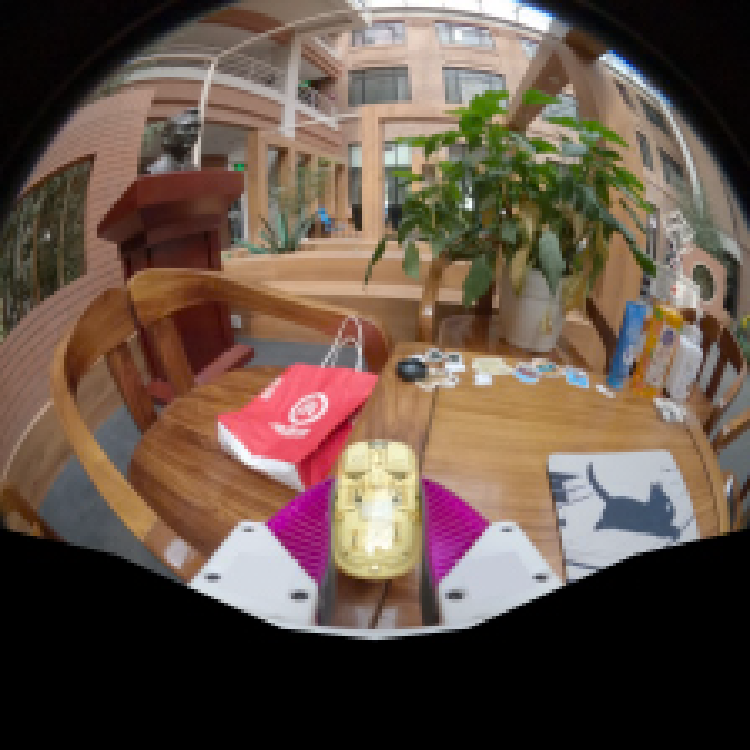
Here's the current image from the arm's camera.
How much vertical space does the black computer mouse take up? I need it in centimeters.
It's 2 centimetres tall.

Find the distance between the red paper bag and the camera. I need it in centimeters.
I'd say 52 centimetres.

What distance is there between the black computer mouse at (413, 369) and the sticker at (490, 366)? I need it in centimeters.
Straight line: 14 centimetres.

